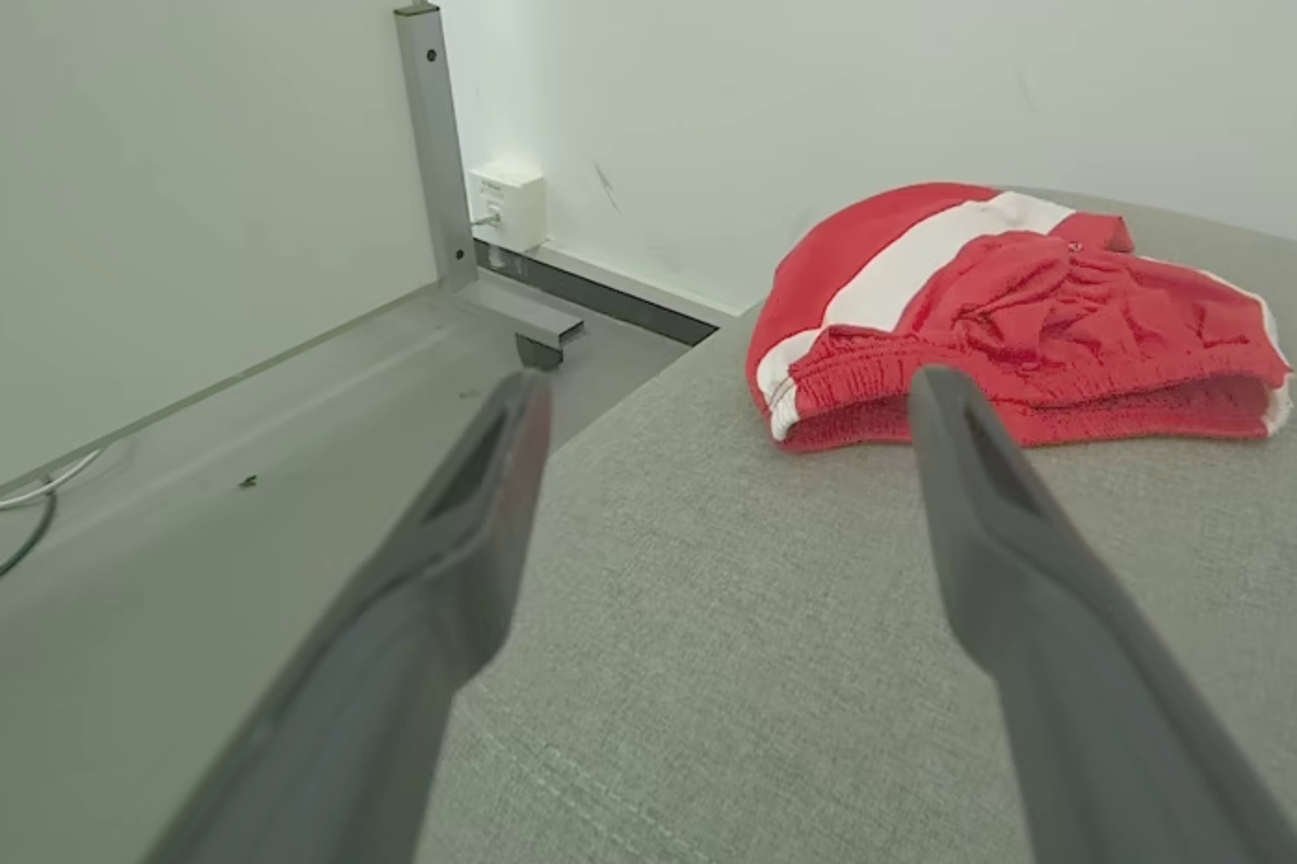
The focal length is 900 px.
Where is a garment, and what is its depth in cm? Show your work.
Pixel: (1017, 316)
Endpoints: (757, 320), (1266, 308)
Size in pixels = sqrt((1266 - 757)^2 + (320 - 308)^2) = 509 px
Actual size: about 21.3 cm
Distance from the camera = focal length * actual size / size in pixels = 900 * 21.3 / 509 = 37.7 cm
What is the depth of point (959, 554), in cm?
9.1
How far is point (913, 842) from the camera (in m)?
0.229
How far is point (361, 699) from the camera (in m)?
0.068
